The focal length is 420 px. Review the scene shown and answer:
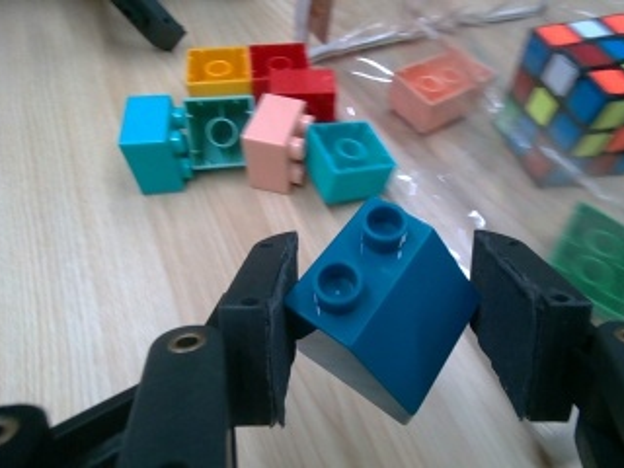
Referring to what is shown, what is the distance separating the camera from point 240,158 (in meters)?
0.208

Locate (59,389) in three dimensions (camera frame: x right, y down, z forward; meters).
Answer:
(-0.087, 0.054, 0.155)

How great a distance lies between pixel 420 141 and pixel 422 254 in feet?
0.520

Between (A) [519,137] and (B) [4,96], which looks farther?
(B) [4,96]

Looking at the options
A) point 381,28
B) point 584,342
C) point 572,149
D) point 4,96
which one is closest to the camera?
point 584,342

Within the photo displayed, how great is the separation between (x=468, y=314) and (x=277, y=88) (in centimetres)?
14.9

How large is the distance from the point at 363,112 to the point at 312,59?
53 mm

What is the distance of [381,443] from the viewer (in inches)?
5.59

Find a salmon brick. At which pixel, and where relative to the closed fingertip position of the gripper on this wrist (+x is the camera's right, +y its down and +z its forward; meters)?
(433, 86), offset (0.046, -0.087, 0.110)

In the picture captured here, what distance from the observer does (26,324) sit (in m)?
0.169

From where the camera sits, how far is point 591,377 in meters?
0.063

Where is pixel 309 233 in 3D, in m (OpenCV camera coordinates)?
(-0.001, 0.000, 0.191)

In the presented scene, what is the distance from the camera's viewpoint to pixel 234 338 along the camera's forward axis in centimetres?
7.0

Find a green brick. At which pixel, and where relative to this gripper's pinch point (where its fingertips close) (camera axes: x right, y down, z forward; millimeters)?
(605,254), offset (96, -1, 44)

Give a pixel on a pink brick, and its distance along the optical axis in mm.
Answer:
[275, 143], 179 mm

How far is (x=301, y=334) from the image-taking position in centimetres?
8.6

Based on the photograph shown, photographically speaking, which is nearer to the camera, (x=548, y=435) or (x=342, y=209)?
(x=548, y=435)

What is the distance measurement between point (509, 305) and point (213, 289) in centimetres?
12.5

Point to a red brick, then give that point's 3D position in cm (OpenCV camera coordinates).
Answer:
[295,77], at (-0.8, -7.6, 20.7)

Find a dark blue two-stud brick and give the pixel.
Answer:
(377, 311)

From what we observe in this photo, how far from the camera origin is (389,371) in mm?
77

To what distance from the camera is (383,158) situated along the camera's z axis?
0.190 metres
